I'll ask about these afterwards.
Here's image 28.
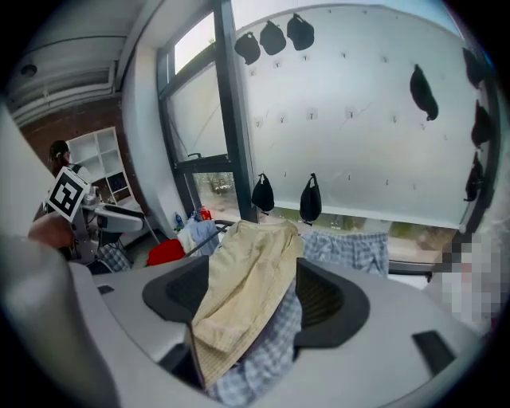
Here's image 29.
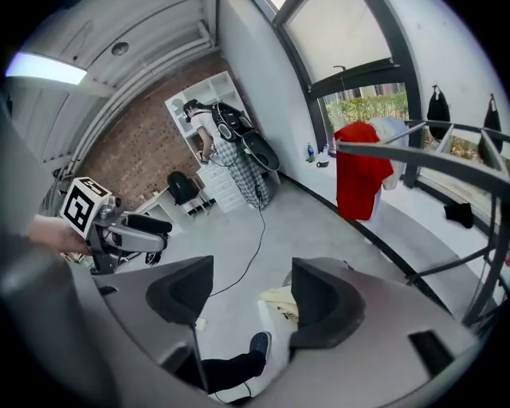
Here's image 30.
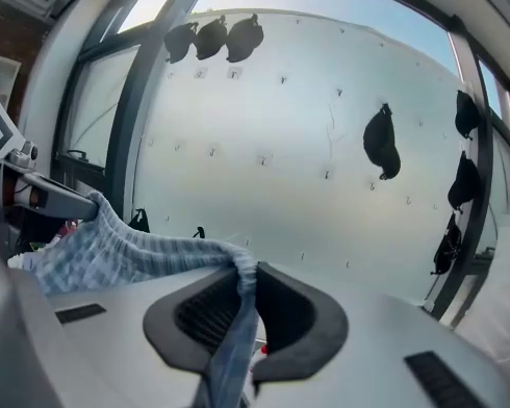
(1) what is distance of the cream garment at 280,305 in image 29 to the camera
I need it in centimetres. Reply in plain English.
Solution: The range from the camera to the cream garment at 280,305 in image 29 is 41.7cm.
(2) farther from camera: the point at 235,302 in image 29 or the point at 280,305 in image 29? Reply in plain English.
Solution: Ranking the point at 235,302 in image 29 and the point at 280,305 in image 29 by depth, the farther comes out as the point at 235,302 in image 29.
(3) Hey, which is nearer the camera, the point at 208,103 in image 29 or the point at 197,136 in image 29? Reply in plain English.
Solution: Of the point at 208,103 in image 29 and the point at 197,136 in image 29, the lower depth value goes to the point at 208,103 in image 29.
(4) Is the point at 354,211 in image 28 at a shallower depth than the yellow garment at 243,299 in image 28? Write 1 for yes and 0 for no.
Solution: 0
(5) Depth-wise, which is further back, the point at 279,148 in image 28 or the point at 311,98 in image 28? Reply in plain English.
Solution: For the point at 279,148 in image 28 versus the point at 311,98 in image 28, the deeper object is the point at 279,148 in image 28.
